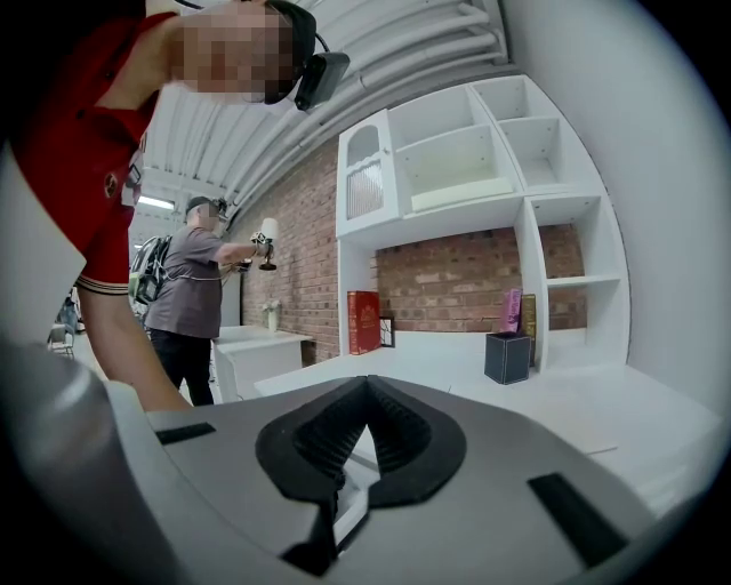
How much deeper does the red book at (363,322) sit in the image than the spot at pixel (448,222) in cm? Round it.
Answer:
about 16 cm
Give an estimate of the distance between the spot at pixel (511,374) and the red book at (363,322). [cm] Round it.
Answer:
about 57 cm
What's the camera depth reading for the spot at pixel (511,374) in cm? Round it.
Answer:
about 33 cm
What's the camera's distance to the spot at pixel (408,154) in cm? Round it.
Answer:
about 62 cm
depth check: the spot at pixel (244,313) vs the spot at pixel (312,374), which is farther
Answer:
the spot at pixel (244,313)
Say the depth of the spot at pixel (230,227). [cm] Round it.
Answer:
about 284 cm
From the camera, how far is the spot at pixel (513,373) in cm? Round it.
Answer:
about 33 cm
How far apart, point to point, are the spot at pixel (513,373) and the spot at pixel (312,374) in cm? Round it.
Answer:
about 57 cm
